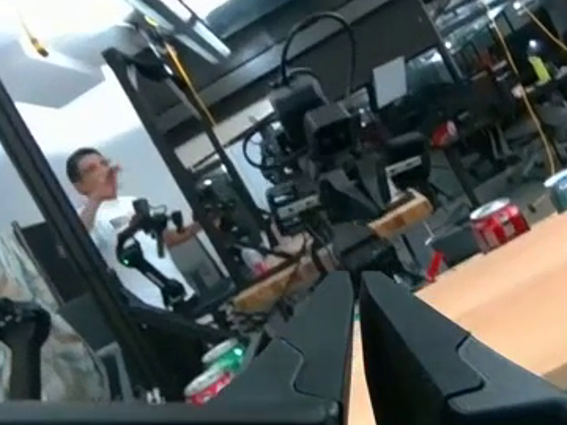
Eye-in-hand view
hand lateral shift for the canned beverage near (498, 221) = 17.4cm to the right.
forward gap from the fingertips along the gripper's axis to the canned beverage near (498, 221) = 37.0cm.
